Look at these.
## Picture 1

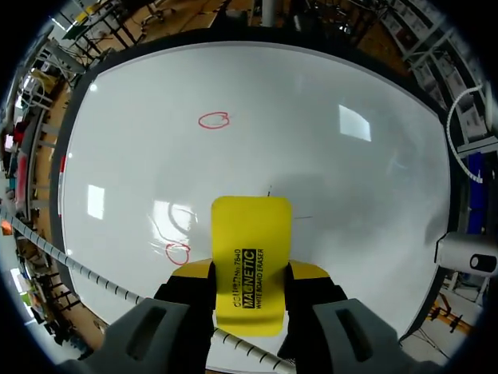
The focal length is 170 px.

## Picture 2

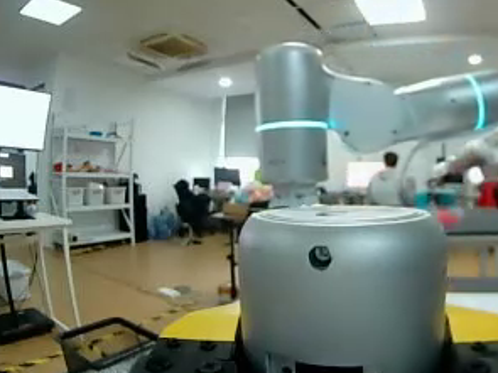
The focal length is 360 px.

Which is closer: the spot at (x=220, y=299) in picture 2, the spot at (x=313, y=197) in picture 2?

the spot at (x=313, y=197) in picture 2

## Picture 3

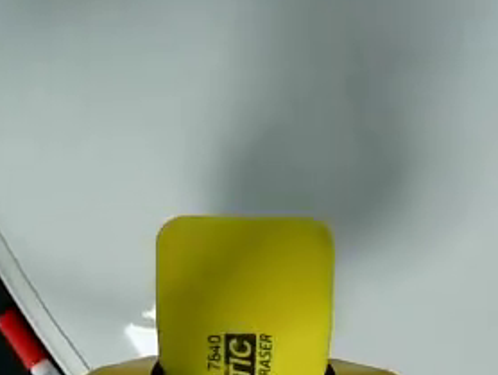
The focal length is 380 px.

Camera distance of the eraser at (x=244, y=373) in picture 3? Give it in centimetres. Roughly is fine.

9 cm

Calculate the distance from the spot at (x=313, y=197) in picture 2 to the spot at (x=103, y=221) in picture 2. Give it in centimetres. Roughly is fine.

500 cm

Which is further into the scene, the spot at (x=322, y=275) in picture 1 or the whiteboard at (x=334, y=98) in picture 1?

the whiteboard at (x=334, y=98) in picture 1

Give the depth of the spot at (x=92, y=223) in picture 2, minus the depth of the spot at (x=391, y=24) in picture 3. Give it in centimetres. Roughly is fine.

455 cm

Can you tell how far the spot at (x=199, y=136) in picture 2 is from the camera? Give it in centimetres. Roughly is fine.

640 cm

